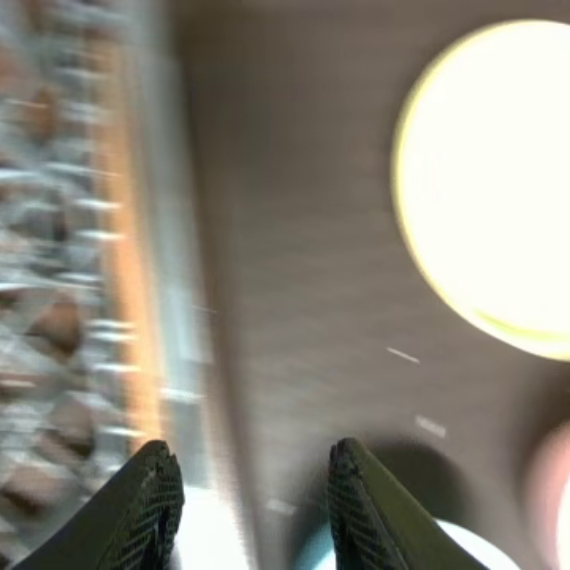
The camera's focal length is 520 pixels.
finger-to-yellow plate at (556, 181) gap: 29.2 cm
